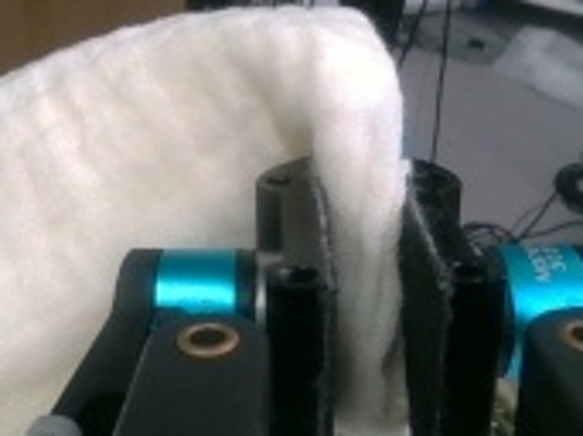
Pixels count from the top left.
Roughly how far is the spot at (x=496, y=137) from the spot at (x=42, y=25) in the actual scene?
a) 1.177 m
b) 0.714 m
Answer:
a
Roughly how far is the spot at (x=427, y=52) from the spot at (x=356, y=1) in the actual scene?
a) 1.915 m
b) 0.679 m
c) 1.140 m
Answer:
c
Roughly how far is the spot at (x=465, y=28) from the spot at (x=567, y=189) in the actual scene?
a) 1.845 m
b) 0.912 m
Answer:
b
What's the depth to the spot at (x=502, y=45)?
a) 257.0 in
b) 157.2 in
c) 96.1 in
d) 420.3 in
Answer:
c
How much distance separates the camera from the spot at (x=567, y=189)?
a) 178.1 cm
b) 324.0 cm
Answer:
a
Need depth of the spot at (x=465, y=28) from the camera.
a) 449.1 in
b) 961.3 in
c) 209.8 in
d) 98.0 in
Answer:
d
